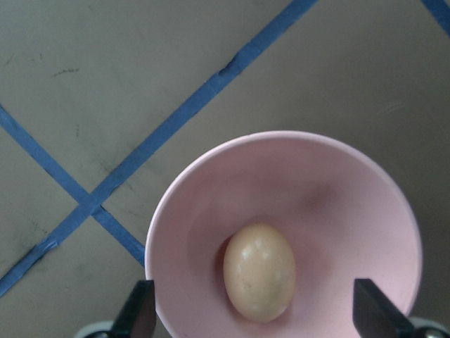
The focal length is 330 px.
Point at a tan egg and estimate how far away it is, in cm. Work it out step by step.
Position in the image: (258, 260)
Edges: (259, 223), (259, 322)
Size in the image = 322 − 223 = 99 px
Real size ≈ 5.6 cm
Depth = focal length × real size ÷ size in the image = 330 × 5.6 ÷ 99 = 18.7 cm
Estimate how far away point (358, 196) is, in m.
0.17
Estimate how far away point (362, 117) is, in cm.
19.8
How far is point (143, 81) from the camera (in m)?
0.20
